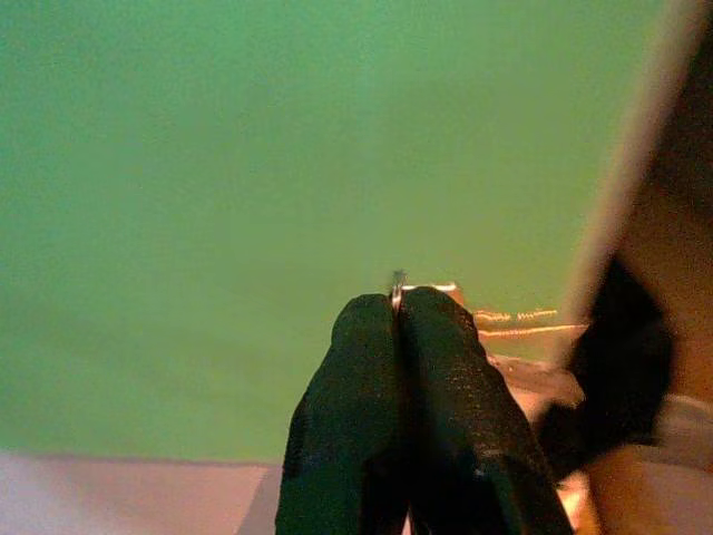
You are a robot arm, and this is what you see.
Estimate the distance from the camera to the spot at pixel (446, 194).
Approx. 13.5cm

i need the depth for the spot at pixel (487, 20)
Approx. 10.8cm

nearer the camera? the spot at pixel (381, 400) or the spot at pixel (189, 453)
The spot at pixel (381, 400)

Quick sanity check: the spot at pixel (194, 349) more than 10cm out from the camera?
Yes

Depth reading at the spot at pixel (308, 256)?
Approx. 15.2cm

So how far is the spot at pixel (446, 194) from the spot at pixel (487, 20)?
Approx. 4.7cm

